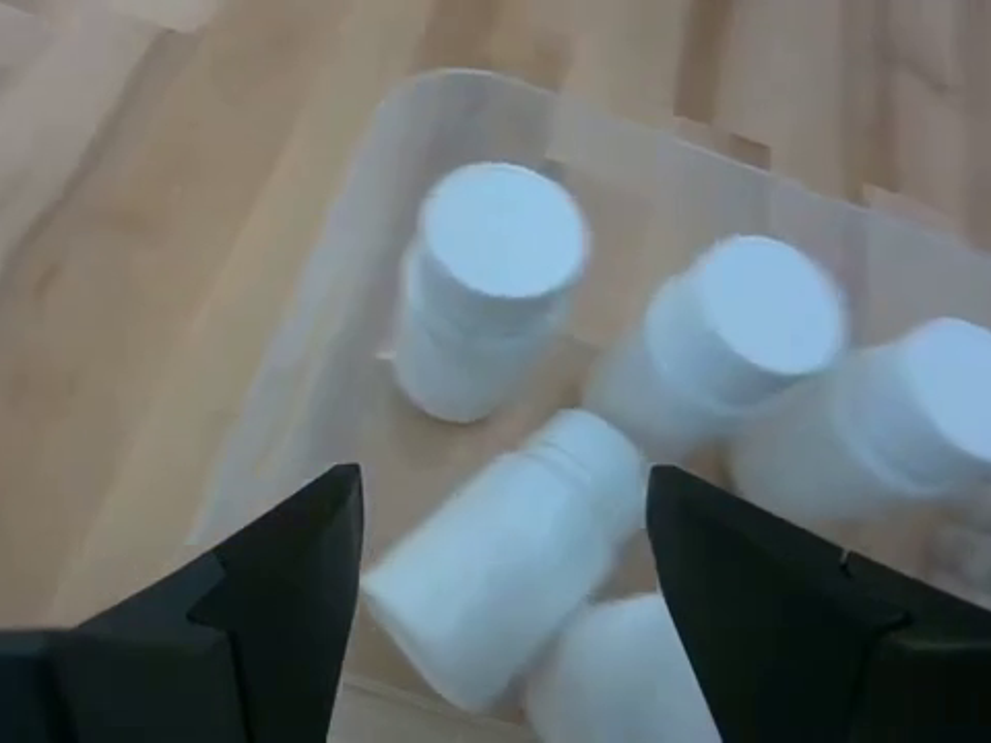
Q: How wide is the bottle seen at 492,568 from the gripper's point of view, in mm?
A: 39
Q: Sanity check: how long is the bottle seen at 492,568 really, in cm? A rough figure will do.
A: 8
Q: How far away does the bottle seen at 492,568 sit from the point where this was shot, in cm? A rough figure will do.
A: 15
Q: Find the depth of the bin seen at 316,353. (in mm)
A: 209
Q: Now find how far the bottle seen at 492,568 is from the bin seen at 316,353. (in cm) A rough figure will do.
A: 9
